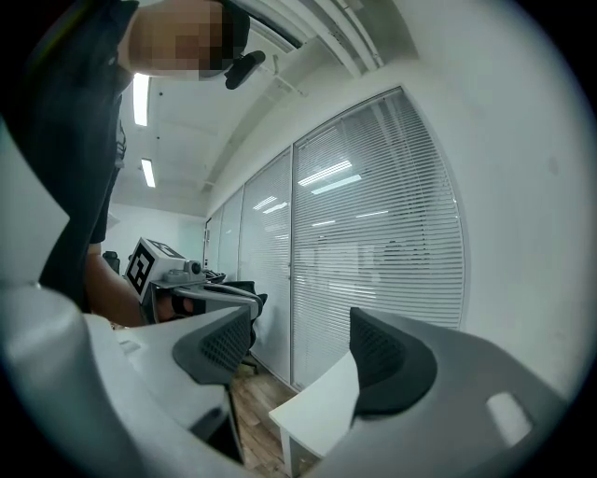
Input: Which would the camera see as farther away: the spot at (x=279, y=197) or the spot at (x=403, y=147)?
Output: The spot at (x=279, y=197) is the more distant one.
Input: Which would the camera see as farther away: the spot at (x=188, y=203) or the spot at (x=289, y=161)?
Output: The spot at (x=188, y=203) is the more distant one.
Input: Which would the camera see as farther away: the spot at (x=300, y=177) or the spot at (x=183, y=205)?
Output: The spot at (x=183, y=205) is the more distant one.
Input: Need depth of the spot at (x=312, y=120) from the camera.
Output: That's 114 centimeters.
